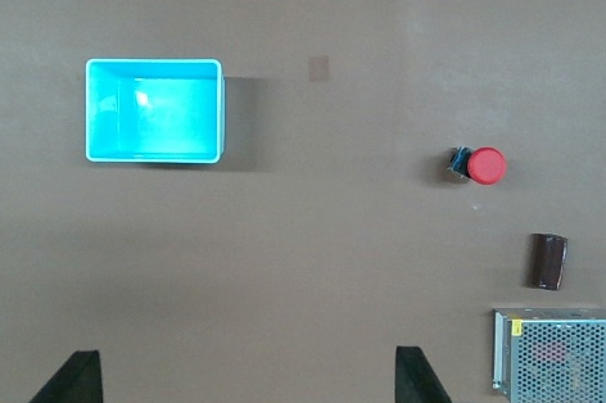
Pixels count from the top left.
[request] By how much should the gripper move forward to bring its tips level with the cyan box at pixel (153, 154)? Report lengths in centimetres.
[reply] Roughly 41.1 centimetres.
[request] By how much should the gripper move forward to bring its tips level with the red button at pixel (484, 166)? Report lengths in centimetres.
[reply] Roughly 34.8 centimetres.
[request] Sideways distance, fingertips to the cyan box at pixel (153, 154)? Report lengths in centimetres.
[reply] 13.8 centimetres left or so.
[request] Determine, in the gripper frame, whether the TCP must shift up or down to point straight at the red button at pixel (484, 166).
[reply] Move the gripper up.
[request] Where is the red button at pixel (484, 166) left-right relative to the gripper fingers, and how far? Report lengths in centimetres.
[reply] 21.6 centimetres right, roughly.
